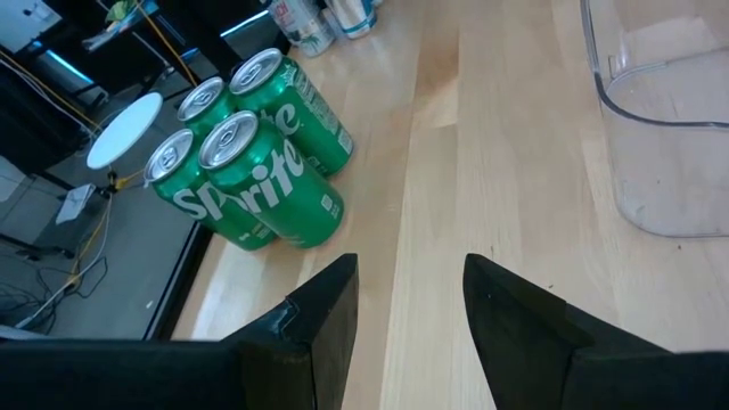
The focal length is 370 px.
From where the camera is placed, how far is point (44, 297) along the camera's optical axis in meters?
2.695

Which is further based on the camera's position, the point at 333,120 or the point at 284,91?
the point at 333,120

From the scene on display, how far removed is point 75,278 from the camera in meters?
2.674

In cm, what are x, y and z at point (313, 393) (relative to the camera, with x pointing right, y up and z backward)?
(-0.9, -3.1, -6.2)

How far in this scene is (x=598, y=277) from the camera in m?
0.216

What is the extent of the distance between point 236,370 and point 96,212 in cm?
390.2

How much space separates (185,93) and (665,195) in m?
3.855

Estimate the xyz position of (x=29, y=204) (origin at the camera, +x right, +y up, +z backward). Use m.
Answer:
(-3.125, 0.042, -3.364)

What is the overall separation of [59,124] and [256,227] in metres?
4.848

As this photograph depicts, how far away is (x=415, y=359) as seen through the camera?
0.241 meters

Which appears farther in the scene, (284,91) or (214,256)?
(214,256)

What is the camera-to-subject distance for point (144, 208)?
2748 millimetres

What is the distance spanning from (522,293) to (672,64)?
0.295 m

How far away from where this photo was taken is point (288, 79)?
0.307 meters

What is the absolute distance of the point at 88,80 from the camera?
419.5 centimetres

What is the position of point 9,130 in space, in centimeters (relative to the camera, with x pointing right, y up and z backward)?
(-333.5, 73.2, -340.2)

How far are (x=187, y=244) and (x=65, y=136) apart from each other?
4643 mm

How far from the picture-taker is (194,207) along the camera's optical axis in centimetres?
31.2

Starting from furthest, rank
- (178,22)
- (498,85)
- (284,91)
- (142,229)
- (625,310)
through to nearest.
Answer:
(142,229) > (178,22) > (498,85) > (284,91) > (625,310)

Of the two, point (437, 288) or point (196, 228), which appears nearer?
point (437, 288)

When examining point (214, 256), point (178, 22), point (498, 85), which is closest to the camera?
point (498, 85)

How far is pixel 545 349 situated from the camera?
6.2cm

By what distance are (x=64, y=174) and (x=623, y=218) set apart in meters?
4.900
